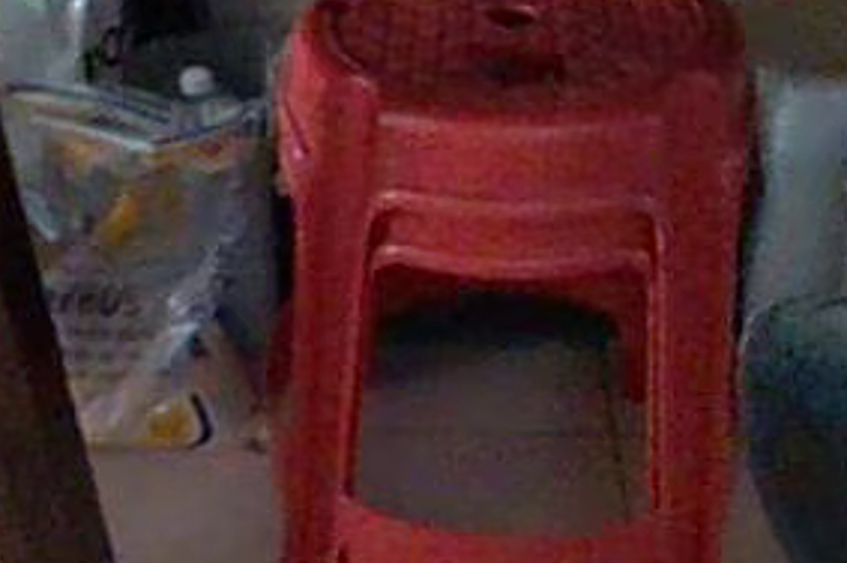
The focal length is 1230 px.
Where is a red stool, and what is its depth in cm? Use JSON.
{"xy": [516, 112], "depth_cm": 70.5}
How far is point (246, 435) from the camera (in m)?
1.135
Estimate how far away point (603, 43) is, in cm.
76.2
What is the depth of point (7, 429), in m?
0.788
